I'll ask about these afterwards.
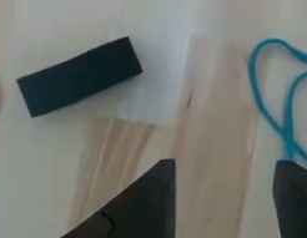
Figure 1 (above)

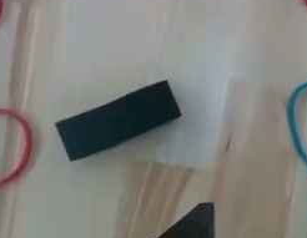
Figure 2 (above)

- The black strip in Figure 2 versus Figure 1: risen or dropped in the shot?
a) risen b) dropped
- b
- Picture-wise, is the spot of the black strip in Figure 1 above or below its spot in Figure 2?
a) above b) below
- a
